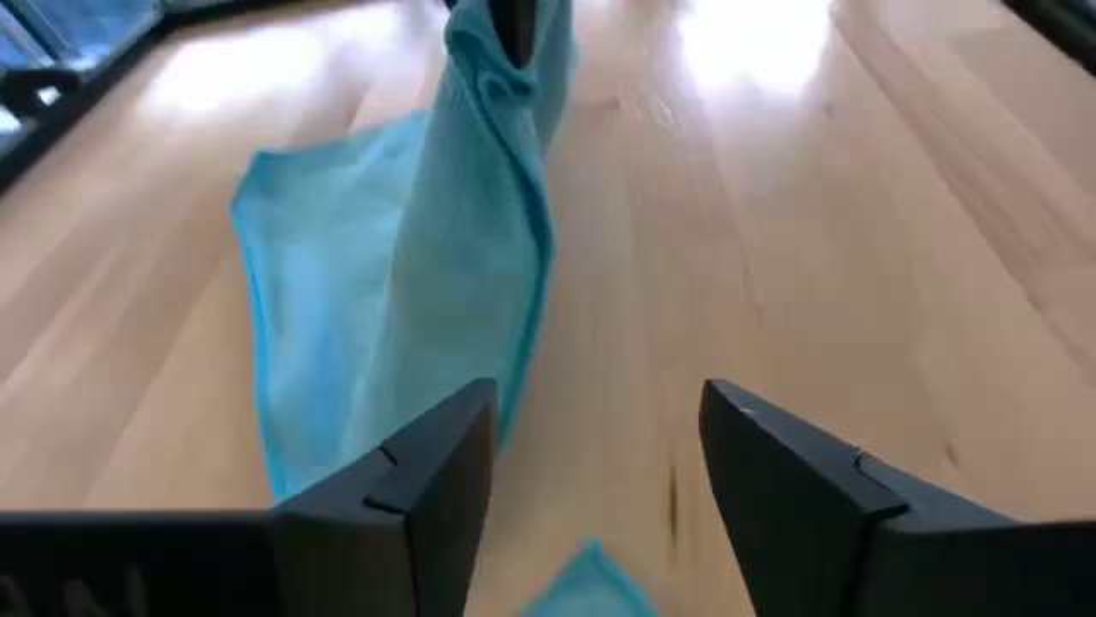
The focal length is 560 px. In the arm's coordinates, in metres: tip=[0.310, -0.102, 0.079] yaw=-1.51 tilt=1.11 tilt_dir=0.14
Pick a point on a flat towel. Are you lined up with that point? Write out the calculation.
Flat towel: pixel (591, 576)
Where the gripper would land if it went straight down: (633, 564)
Offset right in the image ≈ -0.013 m
Offset up in the image ≈ -0.002 m
Image right, in the arm's axes = (cos(yaw), sin(yaw)) = (cos(-1.51), sin(-1.51)) = (0.061, -0.998)
Image up, in the arm's axes = (-sin(yaw), cos(yaw)) = (0.998, 0.061)
Move = offset right × image right + offset up × image up = -0.013 × (0.061, -0.998) + (-0.002) × (0.998, 0.061) = (-0.003, 0.013) m
Goal = tip + move = (0.310, -0.102) + (-0.003, 0.013) = (0.307, -0.089) m
Length of the move = √((-0.003)² + 0.013²) = 0.013 m
Lined up (within 0.02 m)? 0.013 < 0.02, so yes
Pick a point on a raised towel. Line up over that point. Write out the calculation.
Raised towel: pixel (488, 206)
Where the gripper would land if it went straight down: (633, 564)
Offset right in the image ≈ -0.030 m
Offset up in the image ≈ 0.076 m
Image right, in the arm's axes = (cos(yaw), sin(yaw)) = (cos(-1.51), sin(-1.51)) = (0.061, -0.998)
Image up, in the arm's axes = (-sin(yaw), cos(yaw)) = (0.998, 0.061)
Move = offset right × image right + offset up × image up = -0.030 × (0.061, -0.998) + 0.076 × (0.998, 0.061) = (0.074, 0.035) m
Goal = tip + move = (0.310, -0.102) + (0.074, 0.035) = (0.384, -0.067) m
Length of the move = √(0.074² + 0.035²) = 0.082 m
Lined up before the move (within 0.02 m)? 0.082 ≥ 0.02, so no
